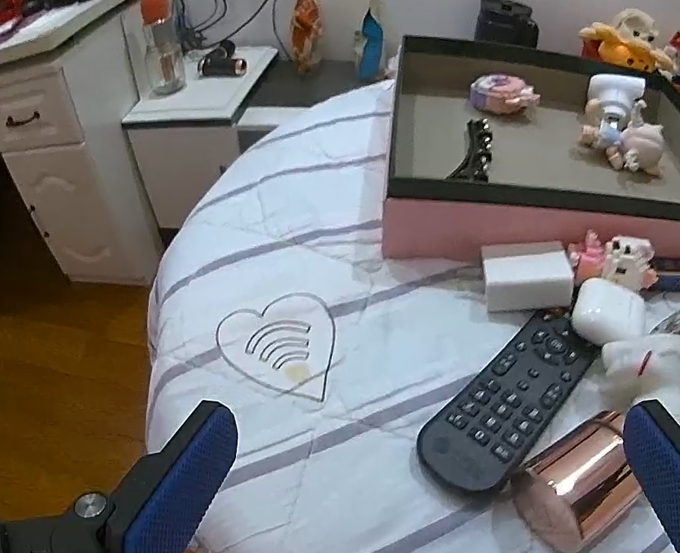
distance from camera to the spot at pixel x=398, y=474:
19.6 centimeters
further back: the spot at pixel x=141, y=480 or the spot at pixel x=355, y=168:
The spot at pixel x=355, y=168
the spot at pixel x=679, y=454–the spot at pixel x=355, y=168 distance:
30.7 centimeters
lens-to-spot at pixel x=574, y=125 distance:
38.8 centimeters
